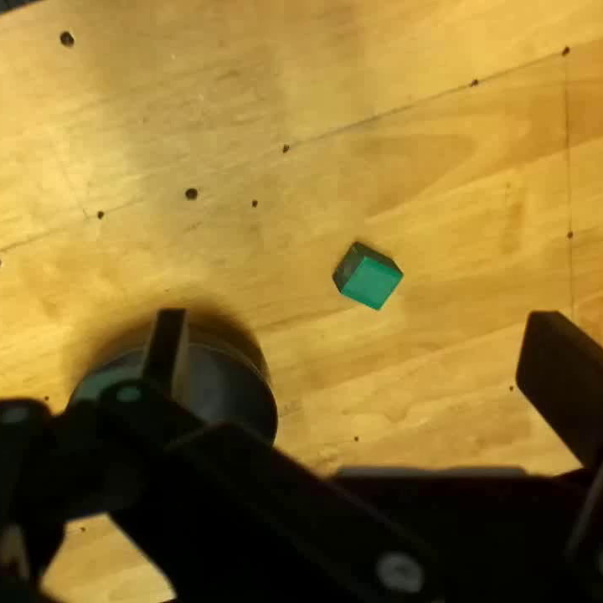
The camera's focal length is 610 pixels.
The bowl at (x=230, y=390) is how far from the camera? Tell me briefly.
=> Estimated at 50.4 centimetres.
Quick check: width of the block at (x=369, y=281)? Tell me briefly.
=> I'd estimate 5.1 centimetres.
